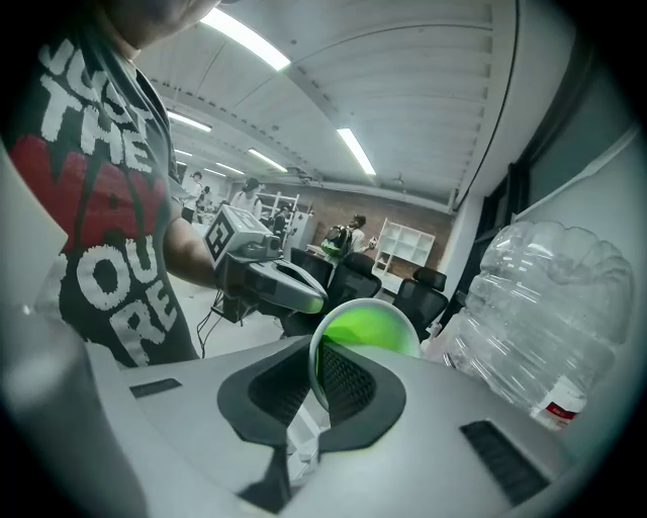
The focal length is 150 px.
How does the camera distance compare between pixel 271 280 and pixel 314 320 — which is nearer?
pixel 271 280

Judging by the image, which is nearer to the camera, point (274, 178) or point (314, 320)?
point (314, 320)

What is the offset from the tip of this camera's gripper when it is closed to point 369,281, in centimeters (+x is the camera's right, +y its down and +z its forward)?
(41.5, 13.3, 118.0)

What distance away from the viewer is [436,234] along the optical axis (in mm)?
2855

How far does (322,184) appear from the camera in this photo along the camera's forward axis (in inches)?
166.24

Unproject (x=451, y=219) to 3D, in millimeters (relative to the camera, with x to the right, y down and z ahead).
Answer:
(2792, -896, 2680)

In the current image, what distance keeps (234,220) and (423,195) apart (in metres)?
4.061

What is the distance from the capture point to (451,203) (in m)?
2.421

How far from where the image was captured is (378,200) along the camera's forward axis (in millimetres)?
3532

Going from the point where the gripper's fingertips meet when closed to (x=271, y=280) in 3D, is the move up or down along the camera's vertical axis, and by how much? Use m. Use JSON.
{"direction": "up", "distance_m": 0.028}

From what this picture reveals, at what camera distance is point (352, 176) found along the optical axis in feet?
12.024

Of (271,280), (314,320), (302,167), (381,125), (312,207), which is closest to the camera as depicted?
(271,280)

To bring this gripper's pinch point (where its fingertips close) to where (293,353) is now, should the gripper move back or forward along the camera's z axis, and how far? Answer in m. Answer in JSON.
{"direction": "back", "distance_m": 0.023}

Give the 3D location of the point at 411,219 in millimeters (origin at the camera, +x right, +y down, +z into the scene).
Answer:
(2036, -941, 3132)

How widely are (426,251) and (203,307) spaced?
392.6 centimetres

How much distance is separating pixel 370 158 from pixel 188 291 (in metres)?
3.697

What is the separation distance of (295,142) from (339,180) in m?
1.728

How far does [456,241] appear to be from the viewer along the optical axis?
1850mm

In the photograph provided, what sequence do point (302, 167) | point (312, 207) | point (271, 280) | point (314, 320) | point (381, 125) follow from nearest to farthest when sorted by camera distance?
1. point (271, 280)
2. point (314, 320)
3. point (381, 125)
4. point (302, 167)
5. point (312, 207)

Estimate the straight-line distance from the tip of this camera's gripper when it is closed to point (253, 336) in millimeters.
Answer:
1684

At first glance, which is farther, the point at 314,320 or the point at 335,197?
the point at 335,197

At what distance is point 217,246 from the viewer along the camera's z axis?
18.8 cm

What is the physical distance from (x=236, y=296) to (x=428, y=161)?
3.021 metres

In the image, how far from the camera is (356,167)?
3137 mm

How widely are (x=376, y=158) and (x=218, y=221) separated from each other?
3189 millimetres

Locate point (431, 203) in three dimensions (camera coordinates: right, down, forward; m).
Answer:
(2.304, -1.198, 2.738)

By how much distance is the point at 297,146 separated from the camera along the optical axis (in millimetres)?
2929
